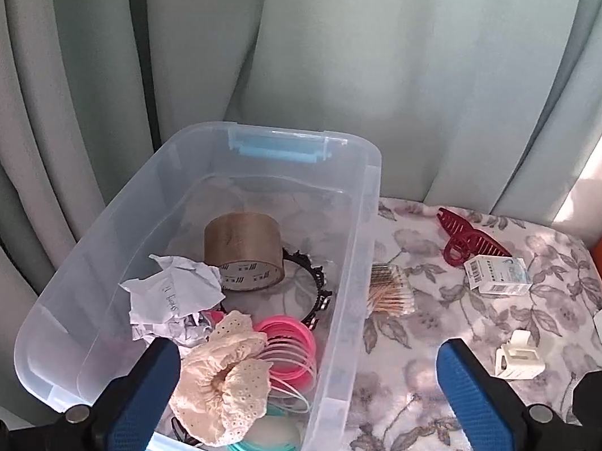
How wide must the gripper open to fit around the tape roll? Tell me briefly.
For the tape roll, the width is 8.2 centimetres.

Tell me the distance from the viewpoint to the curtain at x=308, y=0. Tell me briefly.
The curtain sits 30.0 centimetres from the camera.

